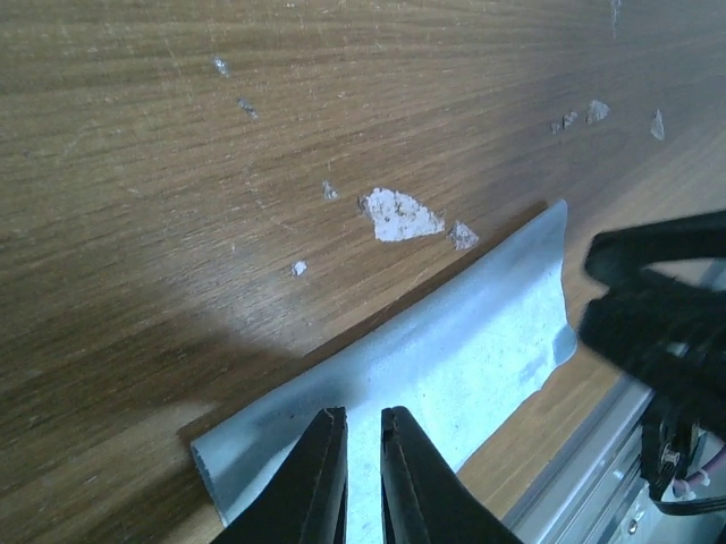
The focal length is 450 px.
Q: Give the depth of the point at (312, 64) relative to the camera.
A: Around 9.0 cm.
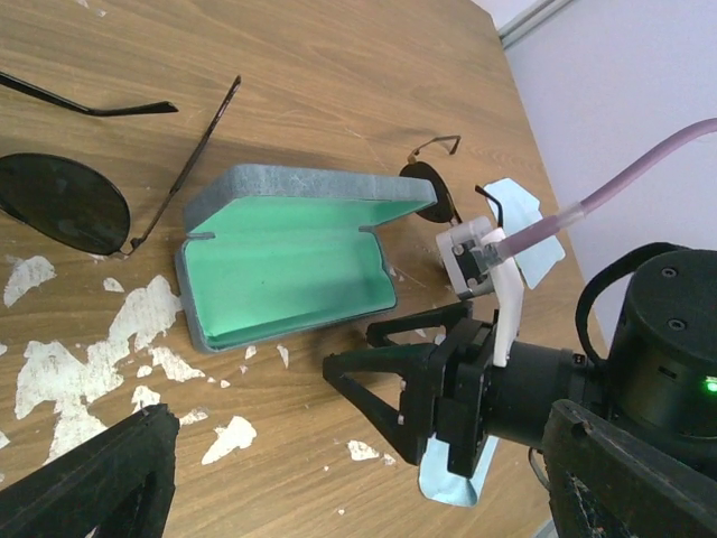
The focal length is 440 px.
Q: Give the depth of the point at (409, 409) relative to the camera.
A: Around 23.2 cm.
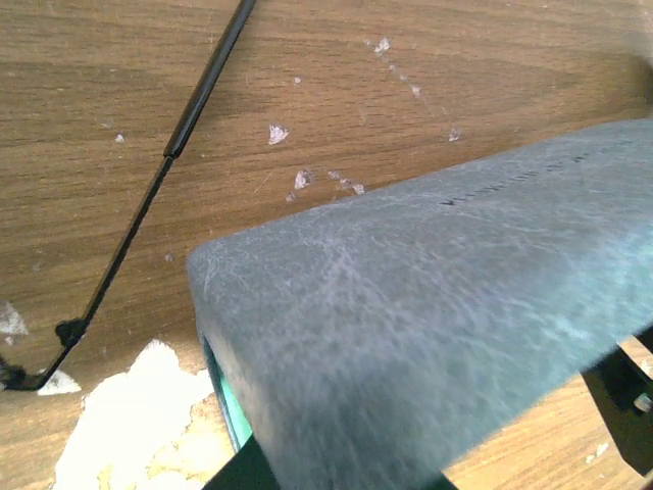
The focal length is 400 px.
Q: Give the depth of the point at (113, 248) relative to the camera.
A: Around 10.1 cm.
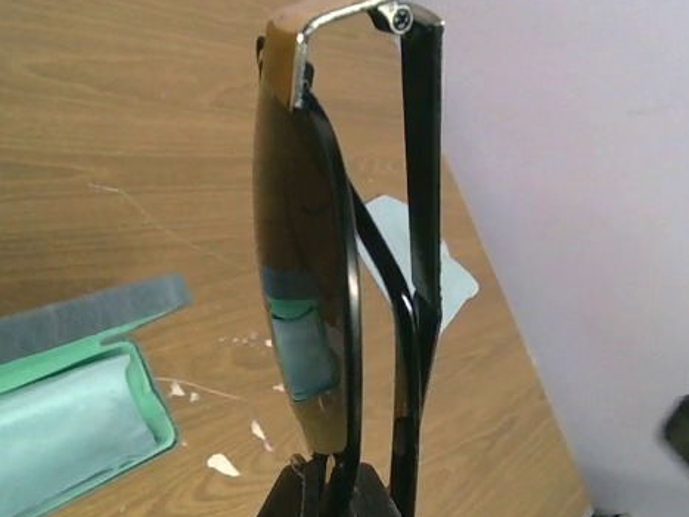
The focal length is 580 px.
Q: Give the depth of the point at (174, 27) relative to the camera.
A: Around 45.5 cm.
